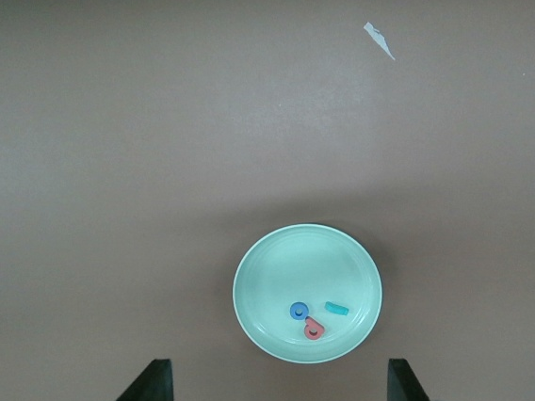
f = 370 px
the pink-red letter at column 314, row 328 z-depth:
51 centimeters.
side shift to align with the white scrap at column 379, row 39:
Right by 10 centimeters.
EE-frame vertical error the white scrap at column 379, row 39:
Up by 27 centimeters.
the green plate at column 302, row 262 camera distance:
50 centimeters.
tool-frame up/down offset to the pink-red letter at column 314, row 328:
Down by 11 centimeters.
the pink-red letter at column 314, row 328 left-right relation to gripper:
Right.
